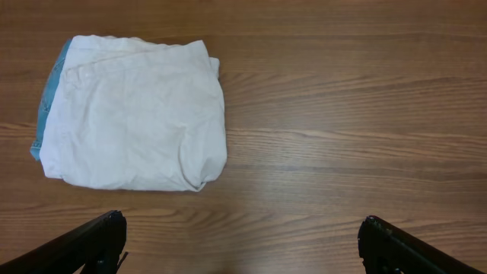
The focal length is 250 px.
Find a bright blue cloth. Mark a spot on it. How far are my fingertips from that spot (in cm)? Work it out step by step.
Where the fingertips would meet: at (241, 225), depth ≈ 9.5 cm
Bright blue cloth: at (53, 80), depth ≈ 44.4 cm
Ahead = object depth − fingertip depth = 44.4 − 9.5 = 34.9 cm
Right of the fingertips ≈ -34.5 cm
Down from the fingertips ≈ -13.8 cm
Distance = √(ahead² + right² + down²) = √(34.9² + (-34.5)² + (-13.8)²) = 51.0 cm
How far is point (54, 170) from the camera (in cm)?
40.8
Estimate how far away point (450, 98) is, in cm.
49.3
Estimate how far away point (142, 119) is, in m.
0.424
